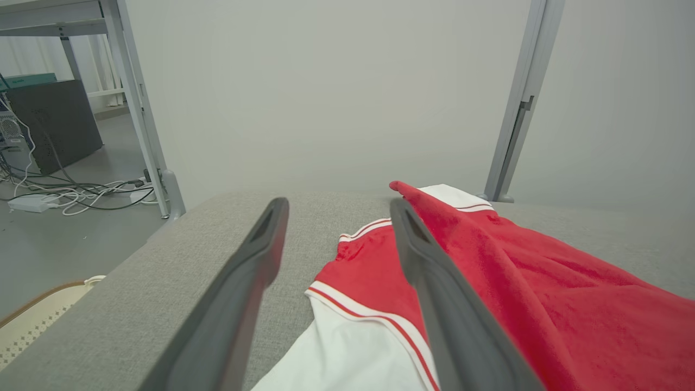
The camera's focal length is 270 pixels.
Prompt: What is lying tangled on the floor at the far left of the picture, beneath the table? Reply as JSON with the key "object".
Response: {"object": "cables"}

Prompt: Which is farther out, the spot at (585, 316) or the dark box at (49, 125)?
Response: dark box at (49, 125)

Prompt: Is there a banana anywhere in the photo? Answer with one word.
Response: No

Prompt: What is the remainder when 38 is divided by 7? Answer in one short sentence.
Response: The remainder is 3.

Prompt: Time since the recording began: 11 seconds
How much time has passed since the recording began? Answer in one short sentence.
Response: 11 seconds have passed since the recording began.

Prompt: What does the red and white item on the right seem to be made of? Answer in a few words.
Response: Soft fabric

